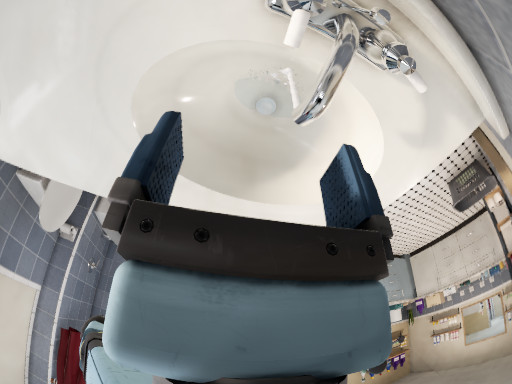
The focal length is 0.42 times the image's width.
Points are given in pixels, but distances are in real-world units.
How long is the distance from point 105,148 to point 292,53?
0.350m

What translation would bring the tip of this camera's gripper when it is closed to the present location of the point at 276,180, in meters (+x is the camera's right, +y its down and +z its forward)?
(0.042, 0.001, 0.334)

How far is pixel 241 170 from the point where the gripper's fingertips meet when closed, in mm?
326

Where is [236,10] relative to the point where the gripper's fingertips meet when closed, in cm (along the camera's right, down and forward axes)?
(-2.3, -16.5, 4.0)

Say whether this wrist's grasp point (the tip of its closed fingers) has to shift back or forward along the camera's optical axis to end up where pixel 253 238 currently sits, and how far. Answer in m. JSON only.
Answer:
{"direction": "back", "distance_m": 0.063}

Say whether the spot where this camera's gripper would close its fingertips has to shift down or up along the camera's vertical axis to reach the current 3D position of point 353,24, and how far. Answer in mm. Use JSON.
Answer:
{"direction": "up", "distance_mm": 124}

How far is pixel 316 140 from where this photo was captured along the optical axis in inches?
17.04

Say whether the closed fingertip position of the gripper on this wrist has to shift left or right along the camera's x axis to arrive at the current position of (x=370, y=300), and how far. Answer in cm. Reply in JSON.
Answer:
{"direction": "right", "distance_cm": 3.6}

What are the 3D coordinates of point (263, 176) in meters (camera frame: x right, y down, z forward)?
(0.016, -0.033, 0.461)

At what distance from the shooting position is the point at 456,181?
1592 mm

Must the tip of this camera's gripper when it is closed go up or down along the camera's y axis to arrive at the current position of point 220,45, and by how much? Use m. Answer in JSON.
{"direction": "up", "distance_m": 0.151}

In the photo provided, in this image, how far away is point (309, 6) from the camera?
109mm

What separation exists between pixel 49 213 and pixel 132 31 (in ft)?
3.907

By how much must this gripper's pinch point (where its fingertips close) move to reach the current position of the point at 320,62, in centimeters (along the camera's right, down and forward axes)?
(7.4, -12.8, 8.7)

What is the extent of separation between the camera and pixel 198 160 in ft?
1.348

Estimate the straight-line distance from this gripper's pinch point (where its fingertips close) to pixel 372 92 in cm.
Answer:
21.4

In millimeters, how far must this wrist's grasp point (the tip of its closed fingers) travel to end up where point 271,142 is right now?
339

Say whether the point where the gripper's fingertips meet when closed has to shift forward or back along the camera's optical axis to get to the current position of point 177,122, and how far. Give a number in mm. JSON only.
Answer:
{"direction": "back", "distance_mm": 25}

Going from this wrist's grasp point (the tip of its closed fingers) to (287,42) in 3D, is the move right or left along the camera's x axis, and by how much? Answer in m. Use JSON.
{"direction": "right", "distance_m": 0.023}

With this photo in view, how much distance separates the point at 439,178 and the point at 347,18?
2.267 m
